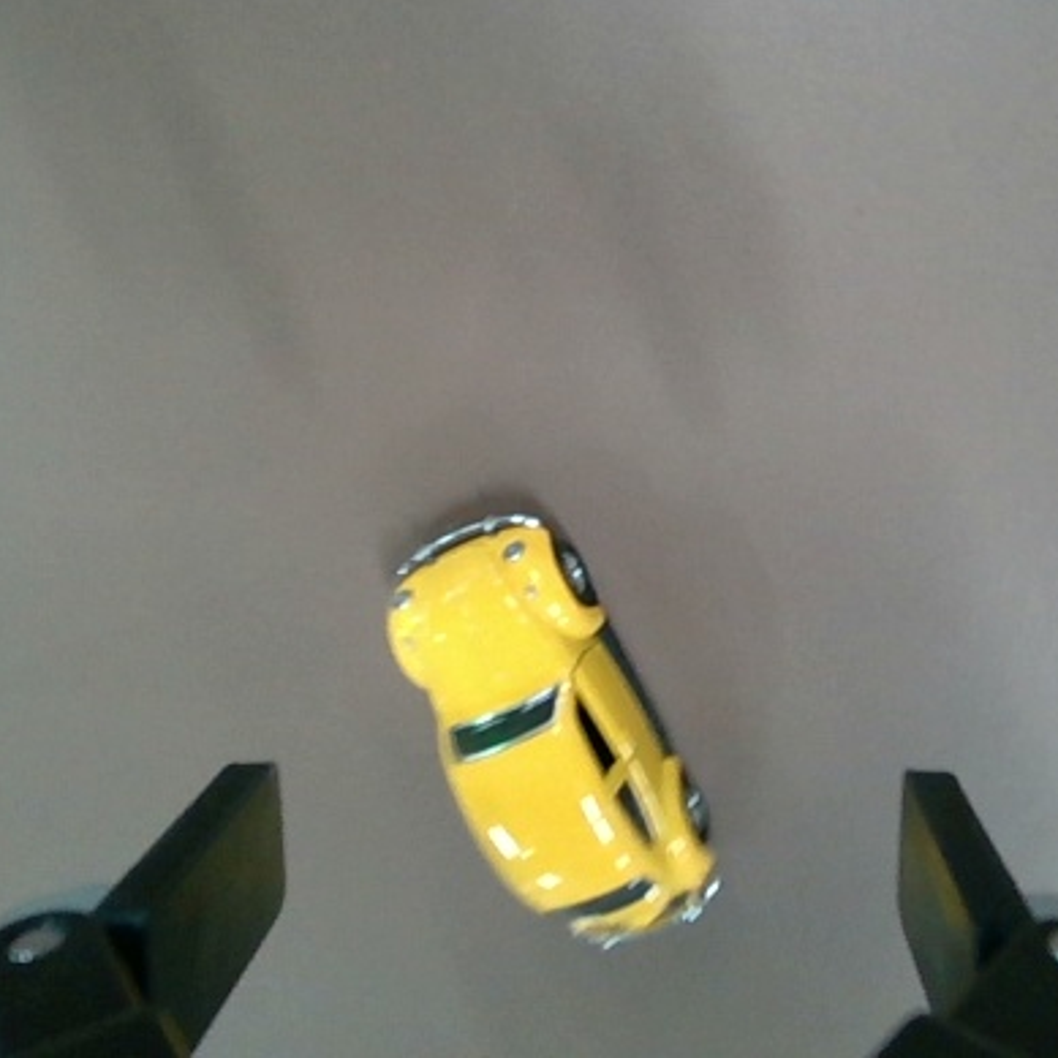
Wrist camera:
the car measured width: 4.9 cm
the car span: 10.5 cm
